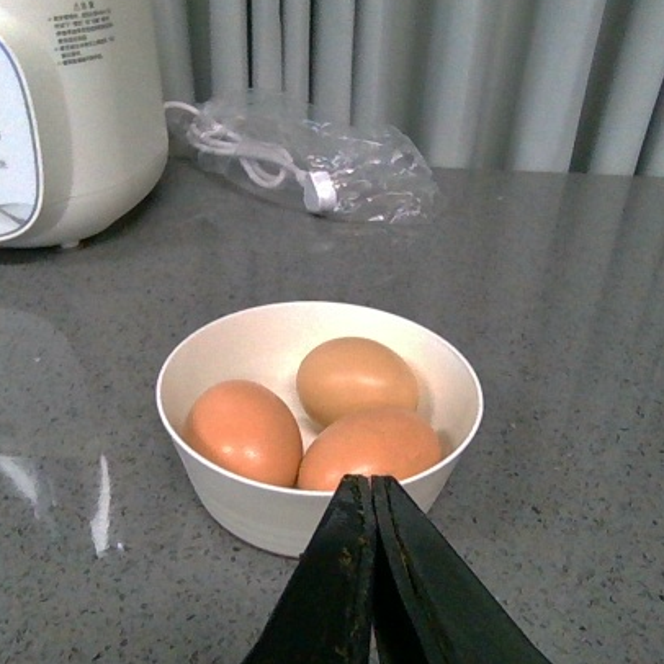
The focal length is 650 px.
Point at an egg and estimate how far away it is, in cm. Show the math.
Position in the image: (242, 429)
Opposite edges: (191, 406), (302, 450)
Apparent span = √((302 - 191)² + (450 - 406)²) = 119 px
Physical span ≈ 4.5 cm
Depth = focal length · physical span / apparent span = 650 · 4.5 / 119 = 24.6 cm
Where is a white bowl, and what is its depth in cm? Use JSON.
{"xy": [260, 344], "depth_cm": 28.9}
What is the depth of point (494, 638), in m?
0.066
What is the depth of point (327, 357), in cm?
26.8
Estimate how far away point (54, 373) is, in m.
0.329
